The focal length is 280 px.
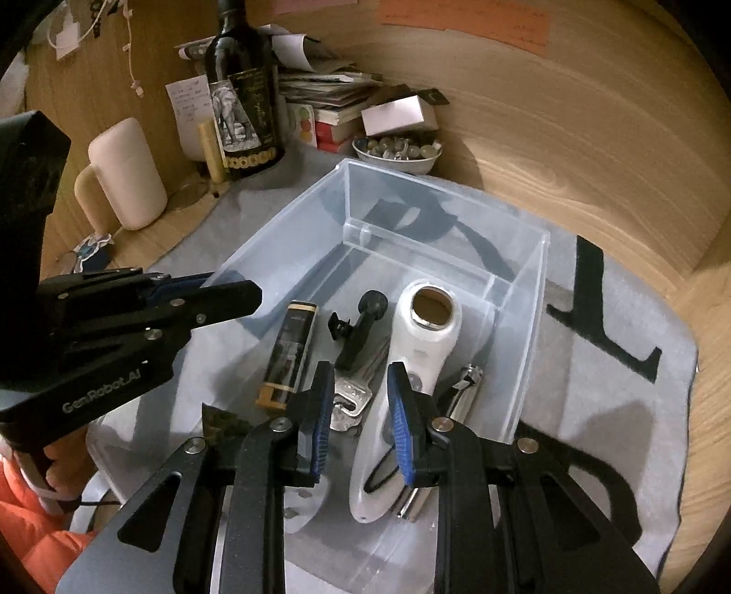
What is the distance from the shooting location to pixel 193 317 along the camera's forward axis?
4.22 inches

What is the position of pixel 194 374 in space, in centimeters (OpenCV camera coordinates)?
(-12.0, 5.2, 17.6)

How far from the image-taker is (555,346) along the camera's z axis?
0.622 ft

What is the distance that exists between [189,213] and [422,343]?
0.335 m

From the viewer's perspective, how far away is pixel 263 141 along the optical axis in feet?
0.847

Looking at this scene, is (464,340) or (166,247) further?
(166,247)

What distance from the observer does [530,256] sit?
0.563 feet

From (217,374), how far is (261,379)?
0.114ft

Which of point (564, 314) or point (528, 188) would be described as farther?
point (528, 188)

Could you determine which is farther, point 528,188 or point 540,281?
point 528,188

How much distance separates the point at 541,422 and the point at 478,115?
33.6 cm

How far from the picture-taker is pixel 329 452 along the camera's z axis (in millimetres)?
151

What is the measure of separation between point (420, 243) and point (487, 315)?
80 mm

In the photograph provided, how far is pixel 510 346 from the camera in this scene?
14.1cm

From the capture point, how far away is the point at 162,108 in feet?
0.855

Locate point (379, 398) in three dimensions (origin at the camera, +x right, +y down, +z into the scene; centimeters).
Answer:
(1.2, 5.3, 15.2)

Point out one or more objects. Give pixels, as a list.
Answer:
- orange sleeve (27,516)

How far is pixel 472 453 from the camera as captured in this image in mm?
65
